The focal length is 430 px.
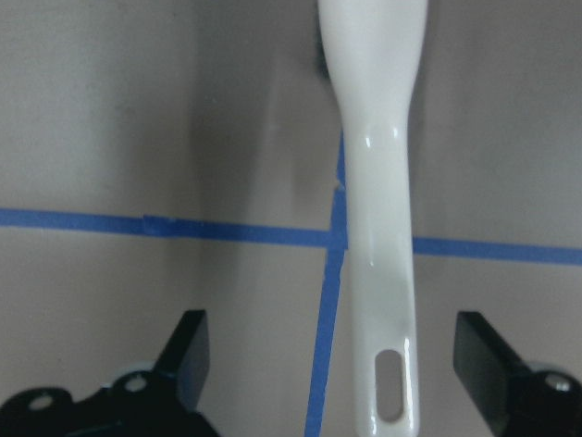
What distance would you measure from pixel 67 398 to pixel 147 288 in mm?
146

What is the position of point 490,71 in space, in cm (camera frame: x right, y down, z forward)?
(9.6, -7.0, 20.5)

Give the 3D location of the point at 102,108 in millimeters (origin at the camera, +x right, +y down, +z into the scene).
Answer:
(-90, -52, 208)

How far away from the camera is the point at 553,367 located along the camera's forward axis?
26.3 cm

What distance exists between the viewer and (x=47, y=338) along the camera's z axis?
250 mm

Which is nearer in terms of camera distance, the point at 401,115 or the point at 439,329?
the point at 401,115

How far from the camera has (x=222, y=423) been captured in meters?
0.272

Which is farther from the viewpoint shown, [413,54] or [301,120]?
[301,120]

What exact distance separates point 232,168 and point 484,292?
157 mm

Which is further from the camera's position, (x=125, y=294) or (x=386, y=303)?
(x=125, y=294)

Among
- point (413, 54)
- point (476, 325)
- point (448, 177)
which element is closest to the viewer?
point (476, 325)

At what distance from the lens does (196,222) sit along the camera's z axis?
0.748ft

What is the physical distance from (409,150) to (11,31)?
7.62 inches

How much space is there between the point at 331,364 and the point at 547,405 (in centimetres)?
17.7

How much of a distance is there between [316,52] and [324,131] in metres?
0.037

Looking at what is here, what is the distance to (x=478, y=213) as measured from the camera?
0.751 ft

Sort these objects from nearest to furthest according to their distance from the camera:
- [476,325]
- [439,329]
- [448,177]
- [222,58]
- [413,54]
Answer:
[476,325] → [413,54] → [222,58] → [448,177] → [439,329]

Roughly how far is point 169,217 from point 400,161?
125mm

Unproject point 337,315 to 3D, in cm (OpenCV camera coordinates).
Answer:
(2.7, 5.5, 24.8)

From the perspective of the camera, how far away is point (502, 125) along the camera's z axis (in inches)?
8.42

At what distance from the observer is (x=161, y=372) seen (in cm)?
10.9

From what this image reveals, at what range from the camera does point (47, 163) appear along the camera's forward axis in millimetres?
217

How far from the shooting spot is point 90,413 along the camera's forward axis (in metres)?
0.099
